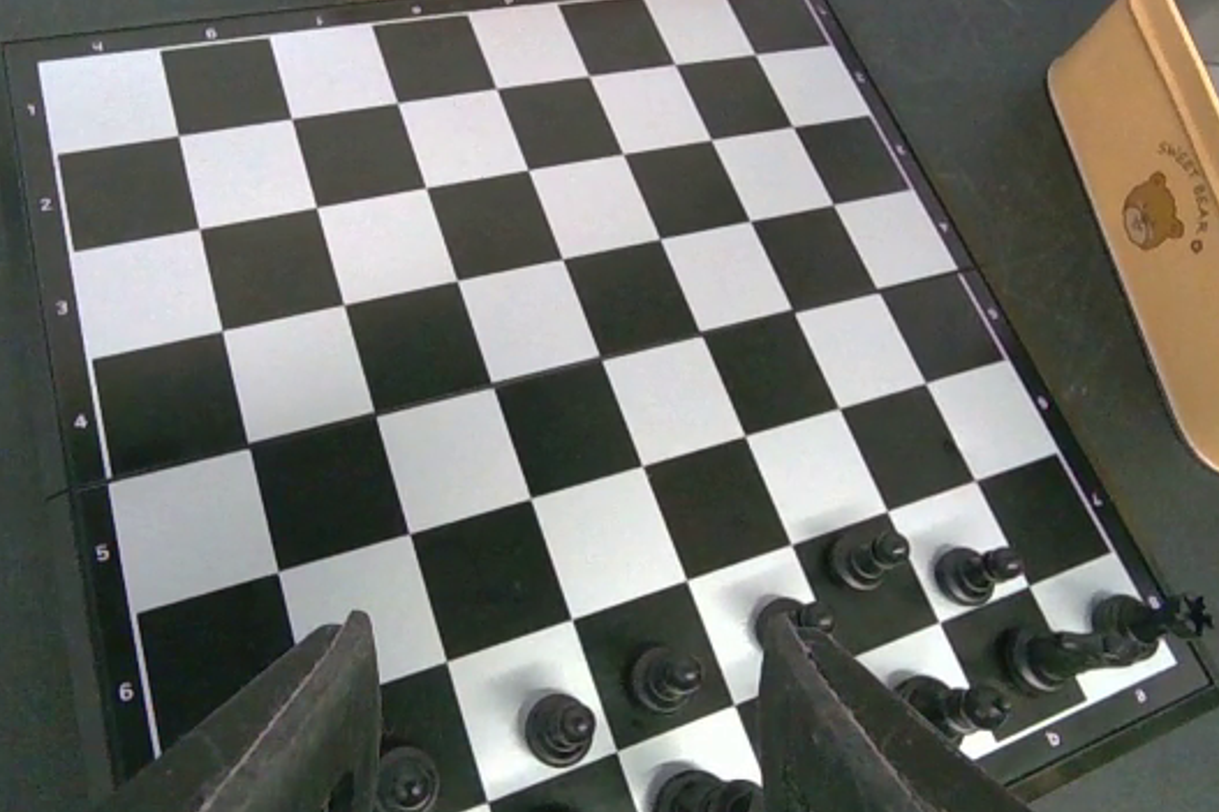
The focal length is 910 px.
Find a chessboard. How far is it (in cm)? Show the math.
Pixel: (514, 322)
Edge pixels: (54, 510), (1050, 398)
Apparent size = √((1050 - 54)² + (510 - 398)²) = 1002 px
Actual size ≈ 27.6 cm
Depth = focal length × actual size / apparent size = 910 × 27.6 / 1002 = 25.1 cm
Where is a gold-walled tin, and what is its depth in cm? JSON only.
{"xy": [1194, 234], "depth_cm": 29.5}
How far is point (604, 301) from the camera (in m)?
0.259
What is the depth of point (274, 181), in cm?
25.4
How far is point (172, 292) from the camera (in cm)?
23.4
